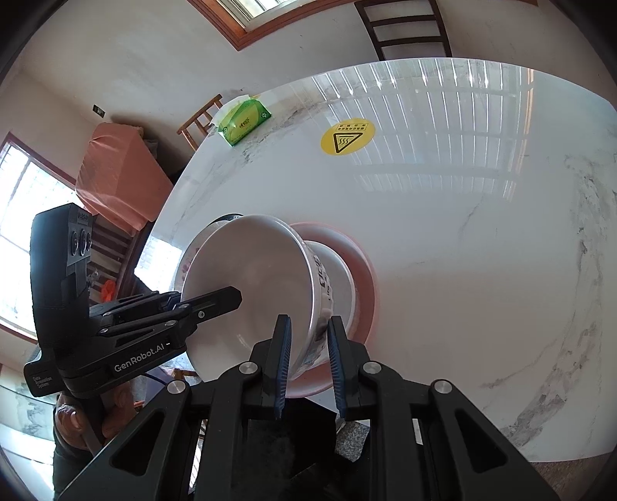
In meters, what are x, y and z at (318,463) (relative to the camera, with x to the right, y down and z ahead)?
(0.018, 0.341, 0.295)

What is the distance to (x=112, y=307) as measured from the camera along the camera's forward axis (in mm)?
137

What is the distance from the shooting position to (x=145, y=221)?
1.92 metres

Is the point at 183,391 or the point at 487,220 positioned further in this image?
the point at 487,220

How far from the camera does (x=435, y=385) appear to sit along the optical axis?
0.07 metres

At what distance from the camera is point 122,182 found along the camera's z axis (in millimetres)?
1557

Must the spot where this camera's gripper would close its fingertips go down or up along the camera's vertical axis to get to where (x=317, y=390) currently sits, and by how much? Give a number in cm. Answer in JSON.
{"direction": "down", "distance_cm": 5.5}

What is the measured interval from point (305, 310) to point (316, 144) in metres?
0.32

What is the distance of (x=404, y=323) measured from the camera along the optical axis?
0.21 meters

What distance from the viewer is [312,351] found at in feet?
0.38

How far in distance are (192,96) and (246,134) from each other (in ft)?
4.28

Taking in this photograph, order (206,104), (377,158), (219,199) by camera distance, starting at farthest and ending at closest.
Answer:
(206,104)
(219,199)
(377,158)

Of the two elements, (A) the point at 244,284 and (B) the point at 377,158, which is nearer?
(A) the point at 244,284

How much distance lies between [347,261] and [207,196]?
17.40 inches

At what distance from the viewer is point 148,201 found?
1.82m

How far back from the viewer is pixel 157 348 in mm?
100

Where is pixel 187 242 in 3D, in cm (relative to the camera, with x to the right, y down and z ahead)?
(-26.0, -4.3, 46.7)

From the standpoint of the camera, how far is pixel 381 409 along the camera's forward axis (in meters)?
0.06

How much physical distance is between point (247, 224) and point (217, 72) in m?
1.52

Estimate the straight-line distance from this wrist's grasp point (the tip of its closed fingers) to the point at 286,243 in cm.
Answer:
6.2

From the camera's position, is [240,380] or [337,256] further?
[337,256]

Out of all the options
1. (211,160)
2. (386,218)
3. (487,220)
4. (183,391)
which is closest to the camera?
(183,391)

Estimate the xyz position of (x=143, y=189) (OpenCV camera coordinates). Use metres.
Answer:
(-1.531, -0.676, 1.743)

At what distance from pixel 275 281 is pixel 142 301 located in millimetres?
113

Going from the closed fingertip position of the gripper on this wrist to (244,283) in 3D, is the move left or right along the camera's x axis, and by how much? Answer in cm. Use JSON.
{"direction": "left", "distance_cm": 5.2}

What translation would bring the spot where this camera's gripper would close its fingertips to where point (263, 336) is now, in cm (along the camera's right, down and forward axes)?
(-3.5, 2.0, 4.4)

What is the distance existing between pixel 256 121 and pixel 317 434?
0.70 m
